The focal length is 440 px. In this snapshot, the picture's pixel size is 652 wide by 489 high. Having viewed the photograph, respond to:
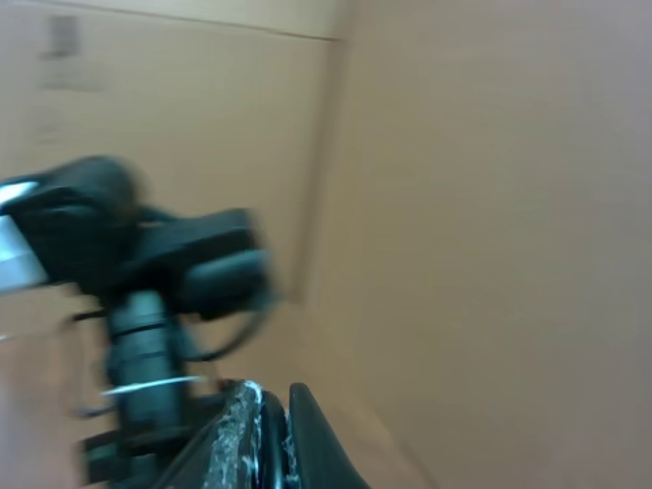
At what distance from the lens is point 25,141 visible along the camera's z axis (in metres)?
0.770

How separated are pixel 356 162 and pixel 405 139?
0.538 ft

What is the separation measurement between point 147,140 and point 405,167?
1.729 ft

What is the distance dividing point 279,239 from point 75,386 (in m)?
0.568

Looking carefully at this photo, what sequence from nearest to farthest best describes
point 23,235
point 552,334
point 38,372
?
point 23,235
point 552,334
point 38,372

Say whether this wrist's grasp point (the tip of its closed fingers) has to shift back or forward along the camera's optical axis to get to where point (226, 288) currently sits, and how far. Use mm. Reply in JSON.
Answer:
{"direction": "forward", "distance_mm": 182}

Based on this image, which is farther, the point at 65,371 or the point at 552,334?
the point at 65,371

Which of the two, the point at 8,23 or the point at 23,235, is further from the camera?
the point at 8,23

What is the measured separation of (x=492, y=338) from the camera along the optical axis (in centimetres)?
63.5

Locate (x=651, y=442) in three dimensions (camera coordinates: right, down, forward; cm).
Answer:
(32.1, 19.6, 46.7)

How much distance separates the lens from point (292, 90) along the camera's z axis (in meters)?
1.015

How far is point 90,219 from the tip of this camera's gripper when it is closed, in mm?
192

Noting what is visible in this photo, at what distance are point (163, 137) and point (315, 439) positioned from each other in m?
0.937

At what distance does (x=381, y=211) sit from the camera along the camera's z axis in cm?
85.6

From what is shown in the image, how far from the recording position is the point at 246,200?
1053 millimetres

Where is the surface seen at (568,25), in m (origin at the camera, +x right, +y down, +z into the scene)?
(0.275, -0.251, 0.526)

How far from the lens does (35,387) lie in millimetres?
797

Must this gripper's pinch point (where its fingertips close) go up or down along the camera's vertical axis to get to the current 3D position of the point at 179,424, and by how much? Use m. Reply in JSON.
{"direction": "down", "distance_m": 0.070}

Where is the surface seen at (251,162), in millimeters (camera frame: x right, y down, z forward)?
(-175, -193, 1022)

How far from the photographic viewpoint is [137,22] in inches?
31.79

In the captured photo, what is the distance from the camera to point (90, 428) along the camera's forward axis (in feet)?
2.420

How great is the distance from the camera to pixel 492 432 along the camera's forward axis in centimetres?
63.8

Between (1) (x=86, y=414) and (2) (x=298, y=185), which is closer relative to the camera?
(1) (x=86, y=414)

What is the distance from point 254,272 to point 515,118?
463 millimetres

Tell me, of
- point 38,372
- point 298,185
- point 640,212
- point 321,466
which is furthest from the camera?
point 298,185

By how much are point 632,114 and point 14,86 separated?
3.002 feet

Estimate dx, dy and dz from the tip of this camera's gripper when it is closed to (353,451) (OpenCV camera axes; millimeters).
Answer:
(57, 335, 697)
